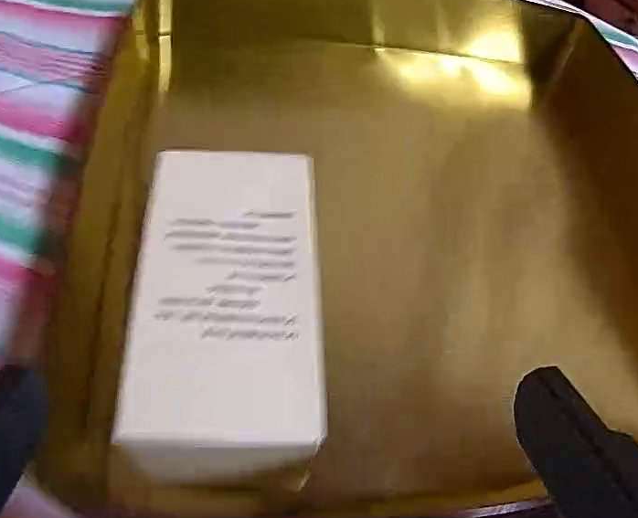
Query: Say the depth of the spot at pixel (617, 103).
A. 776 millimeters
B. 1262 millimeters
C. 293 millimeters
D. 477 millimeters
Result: C
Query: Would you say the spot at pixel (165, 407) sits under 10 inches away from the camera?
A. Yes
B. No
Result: A
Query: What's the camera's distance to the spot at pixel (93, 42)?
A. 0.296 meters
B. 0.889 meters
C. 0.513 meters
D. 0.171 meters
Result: A
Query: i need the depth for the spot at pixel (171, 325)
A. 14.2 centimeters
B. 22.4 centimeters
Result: A
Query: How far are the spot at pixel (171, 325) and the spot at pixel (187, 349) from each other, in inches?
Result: 0.3 inches
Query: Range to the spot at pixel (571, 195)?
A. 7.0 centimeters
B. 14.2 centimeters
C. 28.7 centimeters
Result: C
